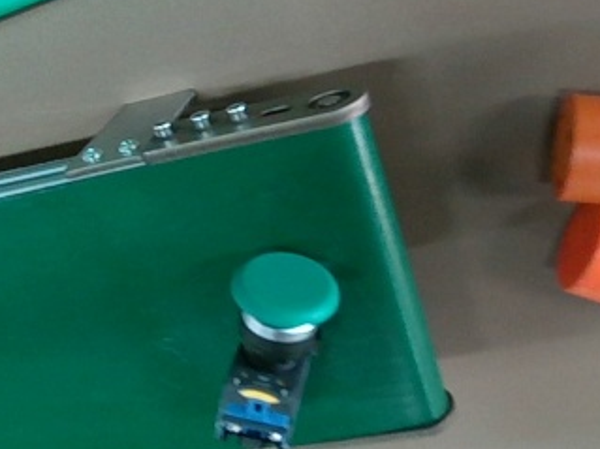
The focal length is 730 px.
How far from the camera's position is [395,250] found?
0.283 metres

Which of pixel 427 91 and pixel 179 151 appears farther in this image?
pixel 427 91

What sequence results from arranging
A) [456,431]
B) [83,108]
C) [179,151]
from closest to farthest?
[179,151], [83,108], [456,431]

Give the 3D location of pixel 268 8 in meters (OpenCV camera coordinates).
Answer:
(-0.012, -0.089, 0.306)

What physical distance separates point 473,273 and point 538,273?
3.3 centimetres

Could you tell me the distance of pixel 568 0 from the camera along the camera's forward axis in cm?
28.1

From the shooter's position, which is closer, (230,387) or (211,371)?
(230,387)

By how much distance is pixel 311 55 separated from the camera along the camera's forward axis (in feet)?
1.028

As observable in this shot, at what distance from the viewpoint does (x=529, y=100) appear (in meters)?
0.306

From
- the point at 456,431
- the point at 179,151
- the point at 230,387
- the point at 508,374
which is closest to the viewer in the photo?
the point at 179,151

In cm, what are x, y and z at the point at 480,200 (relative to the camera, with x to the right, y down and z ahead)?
(8.5, -1.2, 33.6)

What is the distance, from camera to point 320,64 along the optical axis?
0.315m

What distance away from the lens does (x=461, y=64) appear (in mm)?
304

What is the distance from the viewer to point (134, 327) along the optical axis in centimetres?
31.6

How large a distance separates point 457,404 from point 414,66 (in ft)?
0.663

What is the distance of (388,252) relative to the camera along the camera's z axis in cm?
28.2

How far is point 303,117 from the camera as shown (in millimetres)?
254

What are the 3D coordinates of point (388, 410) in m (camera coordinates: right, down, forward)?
(0.039, 0.083, 0.320)

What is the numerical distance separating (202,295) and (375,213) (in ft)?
0.263

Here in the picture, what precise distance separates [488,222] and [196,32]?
0.157 metres

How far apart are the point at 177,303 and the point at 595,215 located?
0.596 ft

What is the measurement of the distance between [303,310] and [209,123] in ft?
0.258

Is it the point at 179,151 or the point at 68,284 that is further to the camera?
the point at 68,284
